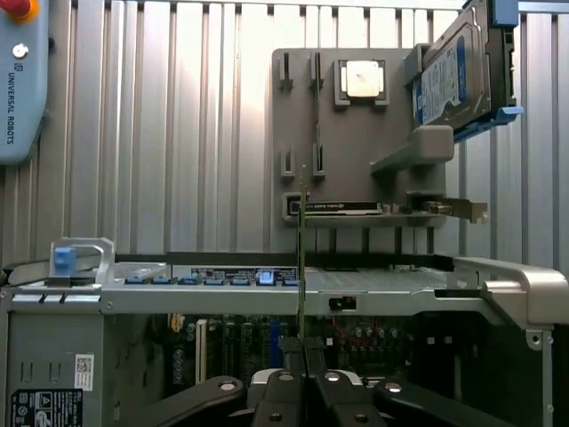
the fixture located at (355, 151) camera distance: 419 mm
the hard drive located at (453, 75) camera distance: 324 mm
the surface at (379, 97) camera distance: 411 mm
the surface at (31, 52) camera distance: 386 mm
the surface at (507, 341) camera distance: 306 mm
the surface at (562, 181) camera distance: 433 mm
